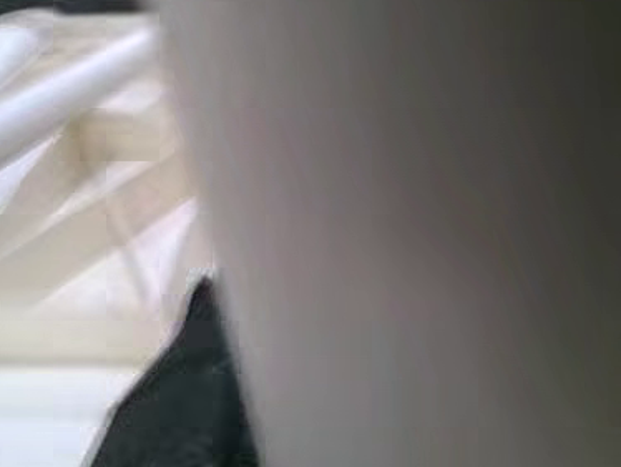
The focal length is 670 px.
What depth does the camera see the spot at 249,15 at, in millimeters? Maybe 52 mm.
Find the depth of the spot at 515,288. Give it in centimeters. It's 5.4 cm away.
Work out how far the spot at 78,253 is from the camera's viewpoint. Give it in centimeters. The spot at 78,253 sits about 34.2 cm away.
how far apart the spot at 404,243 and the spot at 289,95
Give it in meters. It comes to 0.016 m.
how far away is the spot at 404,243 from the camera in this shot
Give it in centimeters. It's 5.6 cm away.
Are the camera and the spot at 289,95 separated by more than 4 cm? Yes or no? Yes
